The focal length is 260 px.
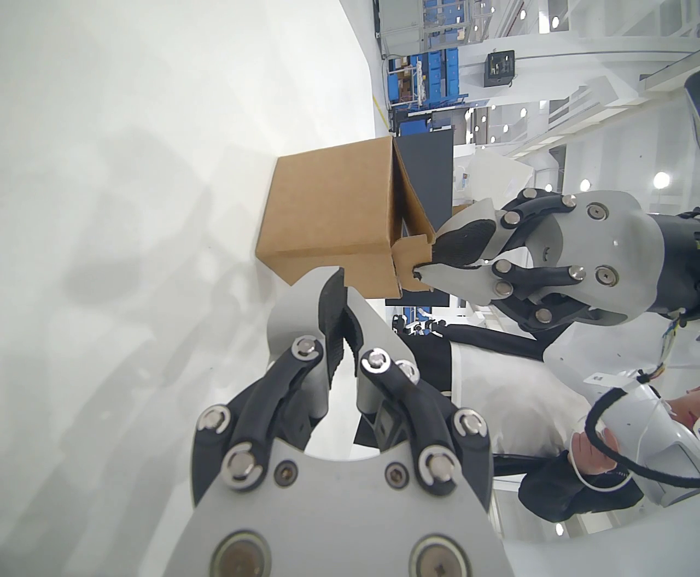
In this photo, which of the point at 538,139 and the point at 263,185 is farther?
the point at 538,139

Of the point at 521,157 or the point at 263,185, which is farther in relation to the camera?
the point at 521,157

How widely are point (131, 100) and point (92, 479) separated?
13.2 cm

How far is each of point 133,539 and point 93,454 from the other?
39mm

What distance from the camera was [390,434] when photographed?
0.256 feet

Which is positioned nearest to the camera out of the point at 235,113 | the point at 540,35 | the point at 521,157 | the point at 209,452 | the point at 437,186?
the point at 209,452

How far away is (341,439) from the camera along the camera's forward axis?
1.064ft

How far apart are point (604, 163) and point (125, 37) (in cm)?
746.7

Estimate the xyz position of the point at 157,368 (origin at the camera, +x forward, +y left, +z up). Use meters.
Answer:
(0.100, 0.072, -0.030)

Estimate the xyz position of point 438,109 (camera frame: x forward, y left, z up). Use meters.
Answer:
(6.157, -2.351, 4.444)

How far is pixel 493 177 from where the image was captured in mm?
1082

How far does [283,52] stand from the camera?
193 mm

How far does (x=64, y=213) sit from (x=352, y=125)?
40.2 centimetres

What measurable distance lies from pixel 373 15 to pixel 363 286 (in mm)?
6338

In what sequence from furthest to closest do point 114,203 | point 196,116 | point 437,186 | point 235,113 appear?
point 437,186 → point 235,113 → point 196,116 → point 114,203

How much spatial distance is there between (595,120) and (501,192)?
21.557 ft

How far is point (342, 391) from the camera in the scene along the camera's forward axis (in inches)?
13.00

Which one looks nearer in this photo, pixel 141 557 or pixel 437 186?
pixel 141 557

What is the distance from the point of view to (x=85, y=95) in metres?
0.075

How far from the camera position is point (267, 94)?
17.5cm

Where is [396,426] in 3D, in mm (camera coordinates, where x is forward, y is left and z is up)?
(75, -16, -39)

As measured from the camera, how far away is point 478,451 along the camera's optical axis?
0.213ft

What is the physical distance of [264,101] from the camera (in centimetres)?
17.1
